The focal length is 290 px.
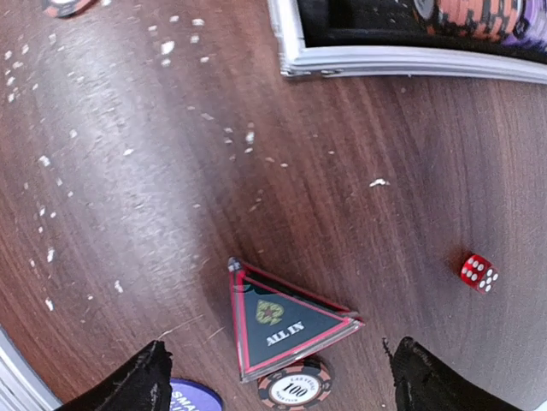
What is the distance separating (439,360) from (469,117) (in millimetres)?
106

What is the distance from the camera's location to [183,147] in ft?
0.35

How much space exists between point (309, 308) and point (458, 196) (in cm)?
8.8

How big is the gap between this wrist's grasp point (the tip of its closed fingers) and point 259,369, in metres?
0.04

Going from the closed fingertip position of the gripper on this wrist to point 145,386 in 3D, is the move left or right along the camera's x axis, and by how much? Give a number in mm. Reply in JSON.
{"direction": "left", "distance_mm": 43}

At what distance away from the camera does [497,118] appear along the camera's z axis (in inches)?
4.46

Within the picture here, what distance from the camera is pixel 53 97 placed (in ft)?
0.31

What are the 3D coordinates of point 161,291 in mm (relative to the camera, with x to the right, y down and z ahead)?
(-53, 40, 121)

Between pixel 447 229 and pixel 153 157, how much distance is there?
0.14m

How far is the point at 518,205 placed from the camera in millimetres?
126

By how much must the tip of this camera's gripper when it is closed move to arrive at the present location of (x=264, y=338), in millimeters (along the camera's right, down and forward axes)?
(-8, 7, 31)

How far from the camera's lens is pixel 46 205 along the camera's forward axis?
10.6cm

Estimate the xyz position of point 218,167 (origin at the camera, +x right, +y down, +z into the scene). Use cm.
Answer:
(-2.3, -1.4, 11.0)

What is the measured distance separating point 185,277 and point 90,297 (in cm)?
5.6

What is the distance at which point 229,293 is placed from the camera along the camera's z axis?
12.3cm

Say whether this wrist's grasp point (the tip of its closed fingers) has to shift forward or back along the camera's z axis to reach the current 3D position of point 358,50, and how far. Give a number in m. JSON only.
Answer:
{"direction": "back", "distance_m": 0.019}

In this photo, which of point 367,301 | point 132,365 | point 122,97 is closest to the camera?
point 132,365

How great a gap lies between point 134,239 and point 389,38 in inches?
4.89

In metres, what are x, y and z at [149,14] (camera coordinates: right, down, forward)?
(-0.052, -0.076, 0.092)

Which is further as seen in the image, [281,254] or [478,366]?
[478,366]

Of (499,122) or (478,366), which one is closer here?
(499,122)

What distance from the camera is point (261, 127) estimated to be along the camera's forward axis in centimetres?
10.7

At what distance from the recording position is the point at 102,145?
4.07 inches

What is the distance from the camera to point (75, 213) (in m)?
0.11

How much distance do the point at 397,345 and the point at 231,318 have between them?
9.3cm

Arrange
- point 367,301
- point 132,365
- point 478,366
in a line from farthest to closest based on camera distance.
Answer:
1. point 478,366
2. point 367,301
3. point 132,365

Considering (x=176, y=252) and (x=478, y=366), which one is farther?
(x=478, y=366)
